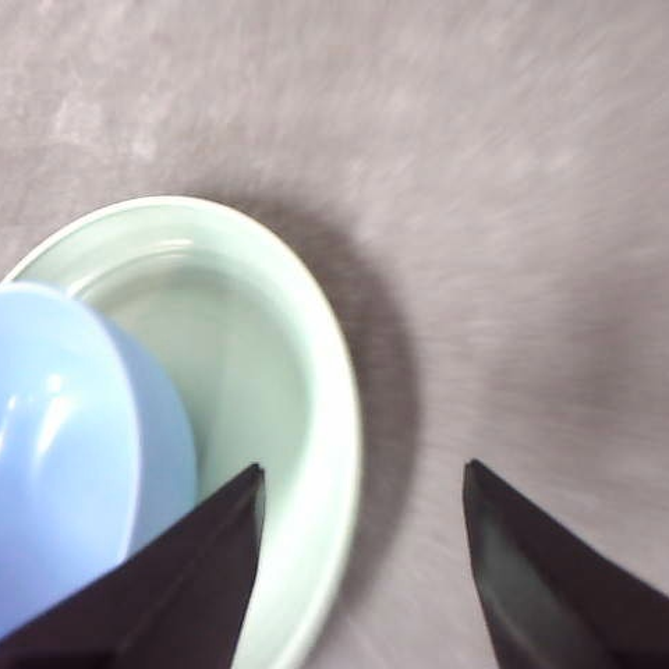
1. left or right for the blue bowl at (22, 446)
left
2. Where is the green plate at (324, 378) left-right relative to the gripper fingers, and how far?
left 1.3 centimeters
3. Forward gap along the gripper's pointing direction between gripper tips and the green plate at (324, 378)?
8.4 centimeters
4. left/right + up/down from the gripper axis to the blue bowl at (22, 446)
left 13.3 centimeters and down 5.9 centimeters
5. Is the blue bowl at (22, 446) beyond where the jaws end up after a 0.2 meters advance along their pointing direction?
no
